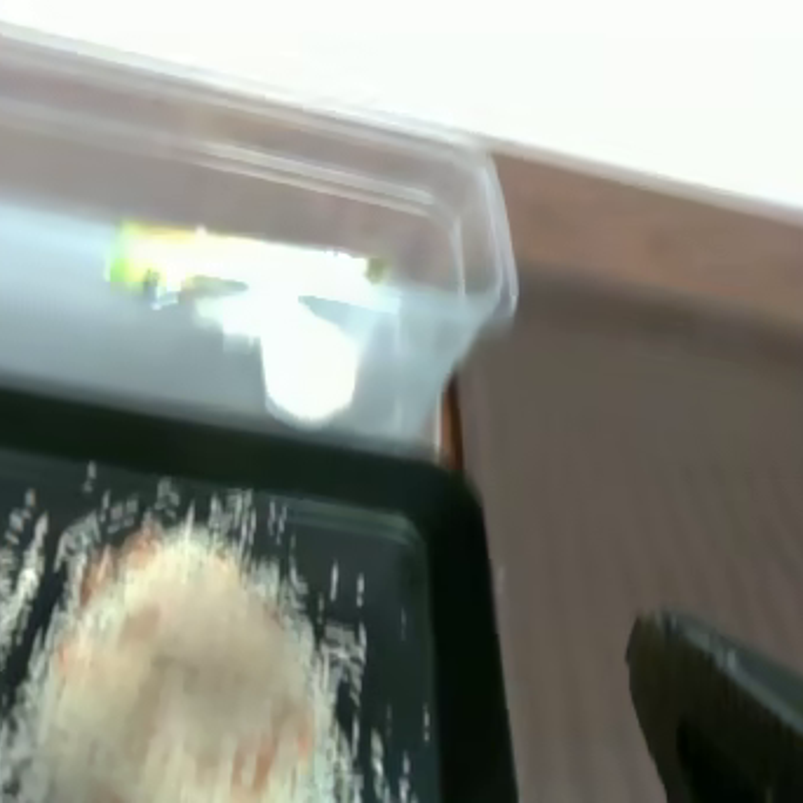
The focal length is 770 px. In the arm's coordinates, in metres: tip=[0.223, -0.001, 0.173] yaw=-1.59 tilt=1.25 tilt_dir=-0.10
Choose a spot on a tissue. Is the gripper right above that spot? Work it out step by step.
Tissue: pixel (308, 383)
Spot straight below the gripper: below the image
Error right in the image ≈ 0.031 m
Error up in the image ≈ 0.185 m
Image right, in the arm's axes = (cos(yaw), sin(yaw)) = (cos(-1.59), sin(-1.59)) = (-0.019, -1.000)
Image up, in the arm's axes = (-sin(yaw), cos(yaw)) = (1.000, -0.019)
Move = error right * image right + error up * image up = 0.031 * (-0.019, -1.000) + 0.185 * (1.000, -0.019) = (0.184, -0.035) m
Goal = tip + move = (0.223, -0.001) + (0.184, -0.035) = (0.407, -0.036) m
Length of the move = sqrt(0.184^2 + (-0.035)^2) = 0.187 m
Lined up (within 0.02 m)? 0.187 >= 0.02, so no
